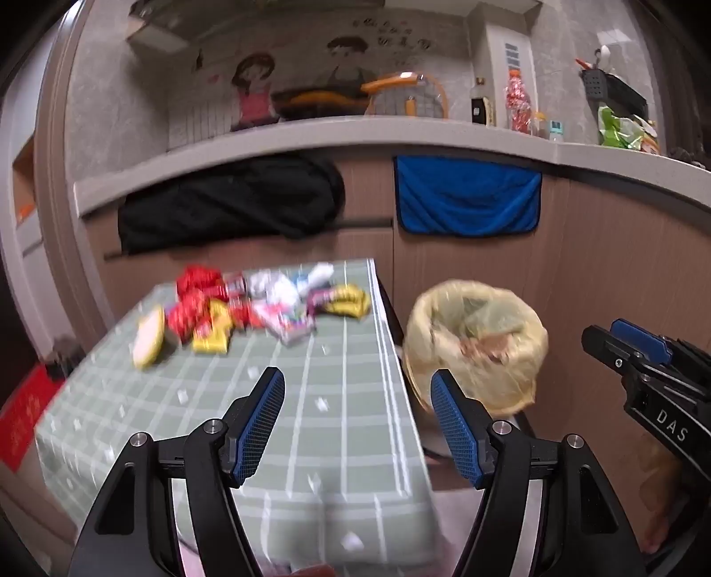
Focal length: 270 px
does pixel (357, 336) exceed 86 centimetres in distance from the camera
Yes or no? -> no
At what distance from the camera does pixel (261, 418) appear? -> 8.6 centimetres
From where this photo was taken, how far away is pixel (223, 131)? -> 90.6 centimetres
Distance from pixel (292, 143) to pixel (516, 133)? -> 46.9 centimetres
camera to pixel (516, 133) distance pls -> 42.9 centimetres
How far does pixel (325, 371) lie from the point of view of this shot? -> 33.3 centimetres
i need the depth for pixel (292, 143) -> 45.7 centimetres
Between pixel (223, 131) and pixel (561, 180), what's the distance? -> 122.5 centimetres
